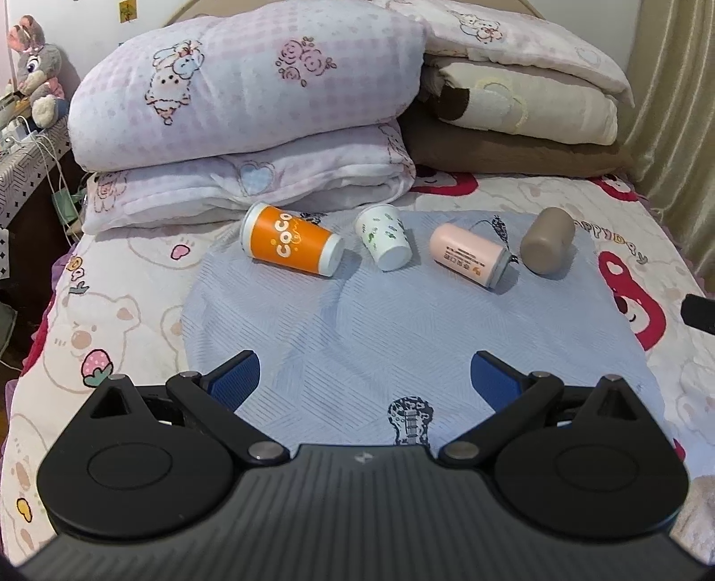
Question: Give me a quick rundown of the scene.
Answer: A two-jaw gripper with blue pads is over a bed, where four paper cups lie on a light blue cloth. Folded bedding and pillows are stacked at the head of the bed. A plush toy sits off to the left and a curtain hangs on the right.

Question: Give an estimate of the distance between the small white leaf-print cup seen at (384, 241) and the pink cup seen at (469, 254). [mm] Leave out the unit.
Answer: 119

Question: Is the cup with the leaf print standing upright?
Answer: No, the leaf-print cup is lying on its side.

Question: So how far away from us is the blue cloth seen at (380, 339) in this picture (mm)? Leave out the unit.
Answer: 411

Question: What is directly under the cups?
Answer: a light blue cloth

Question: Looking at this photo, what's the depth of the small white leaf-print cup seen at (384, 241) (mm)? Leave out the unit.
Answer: 456

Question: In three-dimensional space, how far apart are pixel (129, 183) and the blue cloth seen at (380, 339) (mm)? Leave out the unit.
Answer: 504

